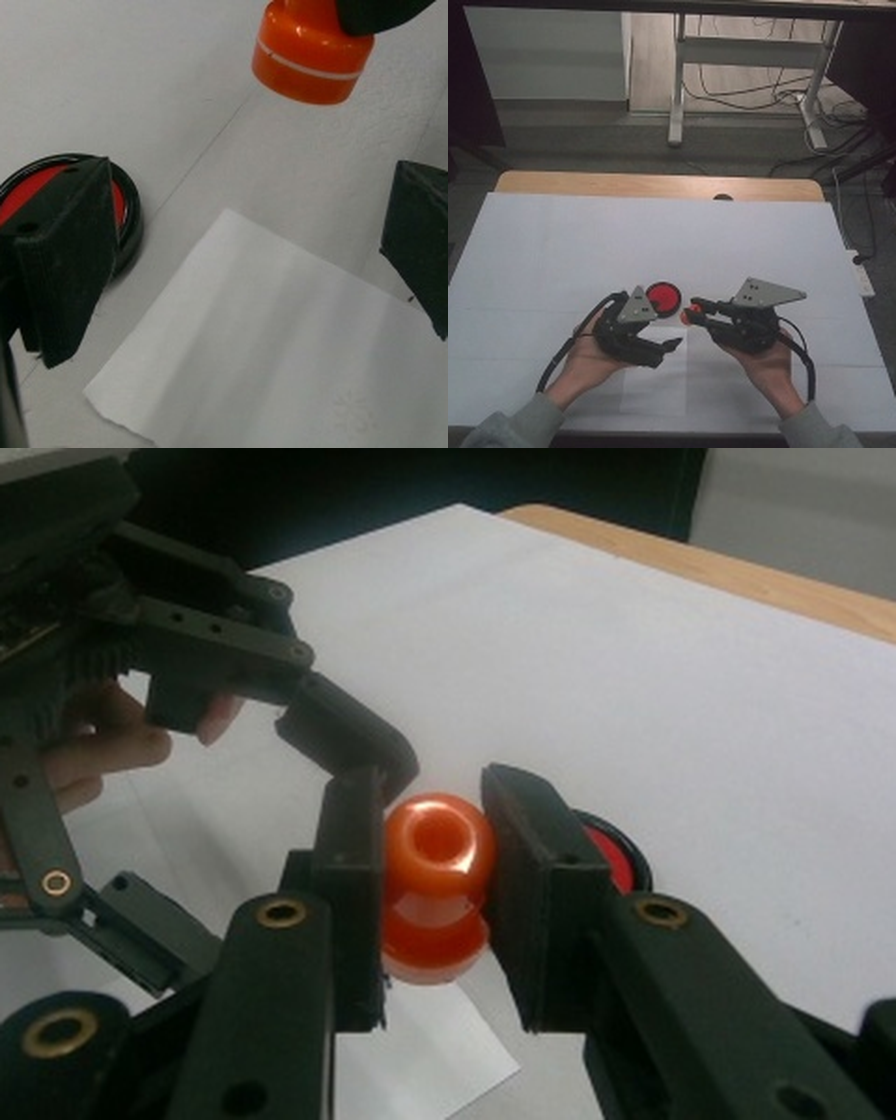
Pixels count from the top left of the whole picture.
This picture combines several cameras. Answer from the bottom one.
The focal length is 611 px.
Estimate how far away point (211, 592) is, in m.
0.167
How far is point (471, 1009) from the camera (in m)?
0.203
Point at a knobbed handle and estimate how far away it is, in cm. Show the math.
Position in the image: (432, 885)
Opposite edges: (435, 981), (441, 793)
Apparent size = √((441 - 435)² + (981 - 793)²) = 188 px
True size ≈ 2.9 cm
Distance from the camera = focal length · true size / apparent size = 611 · 2.9 / 188 = 9.4 cm
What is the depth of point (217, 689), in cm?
16.7
